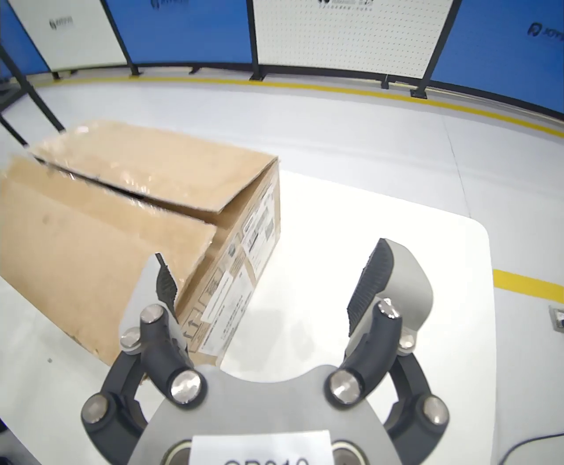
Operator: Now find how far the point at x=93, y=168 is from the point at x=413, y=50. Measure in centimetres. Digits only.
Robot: 217.4
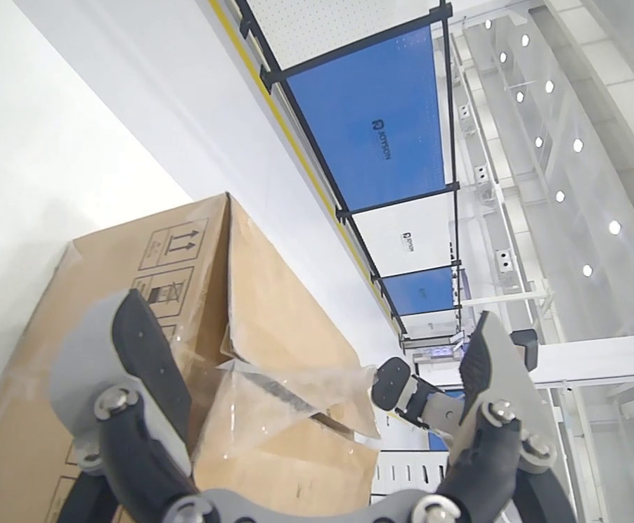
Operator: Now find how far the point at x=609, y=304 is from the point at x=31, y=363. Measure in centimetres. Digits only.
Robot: 674.6
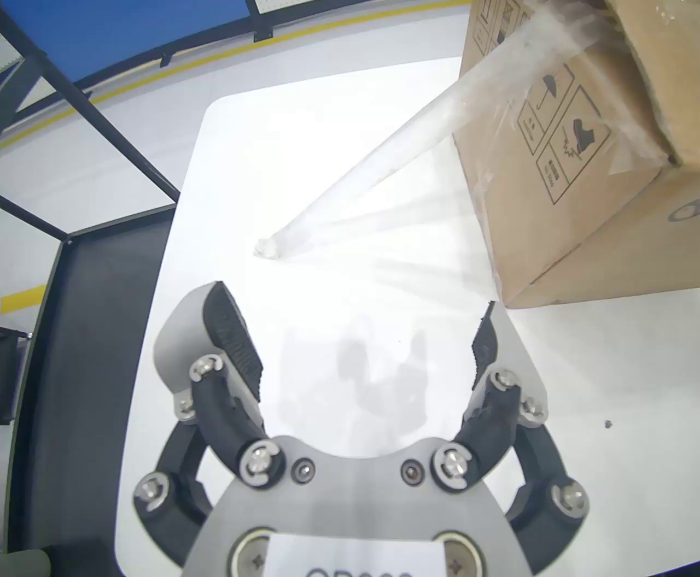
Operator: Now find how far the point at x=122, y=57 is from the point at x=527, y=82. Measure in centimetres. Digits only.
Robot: 298.1
